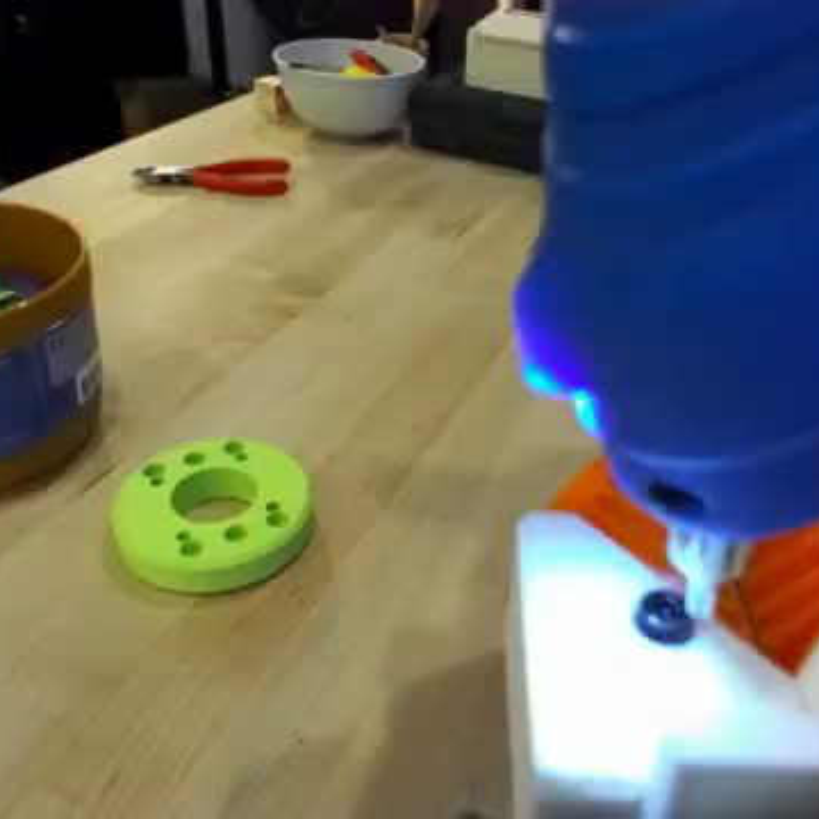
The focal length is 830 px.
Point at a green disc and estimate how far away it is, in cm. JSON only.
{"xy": [194, 556], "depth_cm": 35.8}
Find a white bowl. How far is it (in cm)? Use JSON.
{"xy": [351, 105], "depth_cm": 80.3}
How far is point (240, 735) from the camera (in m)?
0.307
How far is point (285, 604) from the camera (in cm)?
35.9
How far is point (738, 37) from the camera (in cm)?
6.6
